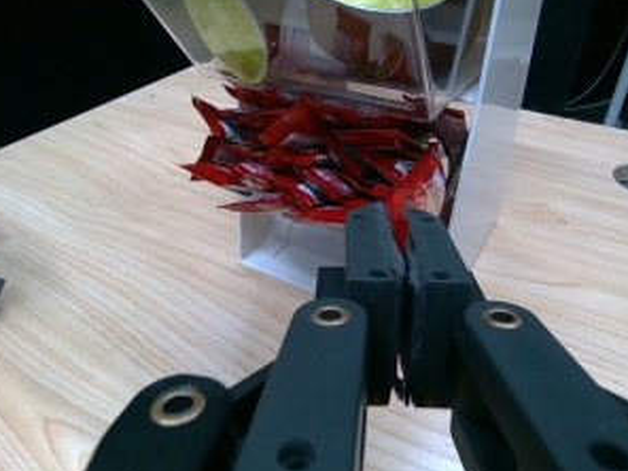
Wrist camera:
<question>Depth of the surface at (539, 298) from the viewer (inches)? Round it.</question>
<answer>That's 10in.</answer>
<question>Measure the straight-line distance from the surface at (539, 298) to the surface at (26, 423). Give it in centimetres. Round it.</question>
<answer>28cm</answer>
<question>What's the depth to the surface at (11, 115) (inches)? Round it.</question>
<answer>Around 37in.</answer>
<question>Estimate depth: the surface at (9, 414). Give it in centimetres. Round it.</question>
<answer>That's 24cm.</answer>
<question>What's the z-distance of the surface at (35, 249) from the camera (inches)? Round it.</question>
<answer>Roughly 14in.</answer>
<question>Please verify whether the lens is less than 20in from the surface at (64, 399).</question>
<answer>yes</answer>
